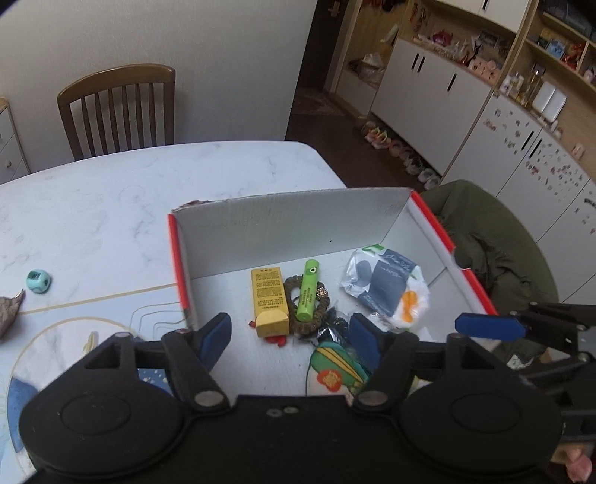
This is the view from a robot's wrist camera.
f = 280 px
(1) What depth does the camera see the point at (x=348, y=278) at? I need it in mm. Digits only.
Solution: 326
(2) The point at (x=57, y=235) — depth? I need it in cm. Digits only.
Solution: 29.4
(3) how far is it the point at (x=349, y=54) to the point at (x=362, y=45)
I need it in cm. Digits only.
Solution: 17.5
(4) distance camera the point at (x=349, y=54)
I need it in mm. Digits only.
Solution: 2301
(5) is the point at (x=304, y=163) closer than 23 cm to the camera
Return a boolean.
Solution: False
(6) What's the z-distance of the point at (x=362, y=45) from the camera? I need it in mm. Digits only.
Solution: 2168
